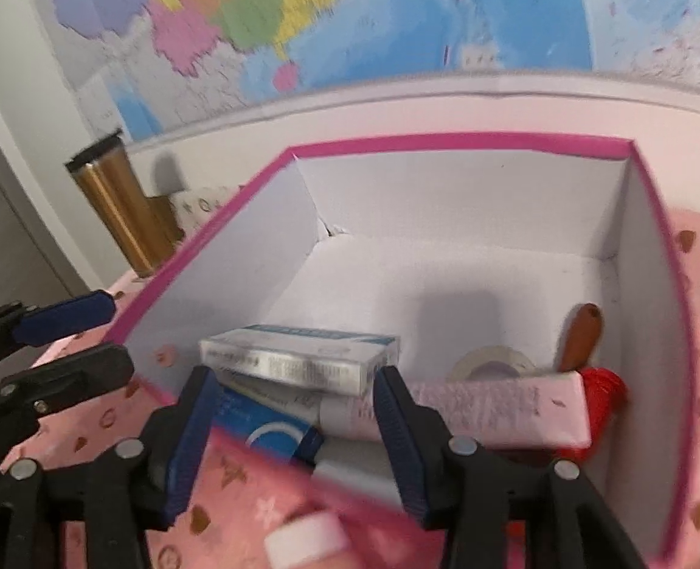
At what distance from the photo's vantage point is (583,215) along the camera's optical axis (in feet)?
0.783

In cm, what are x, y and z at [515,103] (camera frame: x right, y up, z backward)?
(13.2, 13.6, -24.3)

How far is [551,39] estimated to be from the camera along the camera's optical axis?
19.2cm

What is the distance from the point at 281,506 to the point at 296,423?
55 mm

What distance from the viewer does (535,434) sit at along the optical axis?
14.9 centimetres

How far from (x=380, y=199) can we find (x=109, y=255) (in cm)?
102.7

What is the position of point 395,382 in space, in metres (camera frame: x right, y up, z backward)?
(0.014, -0.028, -0.106)

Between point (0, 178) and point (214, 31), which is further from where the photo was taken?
point (0, 178)

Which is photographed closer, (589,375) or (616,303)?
(589,375)

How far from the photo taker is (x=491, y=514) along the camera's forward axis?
0.057 metres

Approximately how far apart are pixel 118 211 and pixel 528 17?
479 mm

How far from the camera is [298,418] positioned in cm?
21.2

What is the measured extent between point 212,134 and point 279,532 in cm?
43.4

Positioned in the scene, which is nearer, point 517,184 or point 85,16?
point 517,184

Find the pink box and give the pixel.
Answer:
(671, 361)

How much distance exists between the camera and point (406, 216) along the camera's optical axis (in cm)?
32.4

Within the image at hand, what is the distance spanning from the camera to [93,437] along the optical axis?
25.8cm

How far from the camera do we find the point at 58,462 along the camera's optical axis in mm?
238
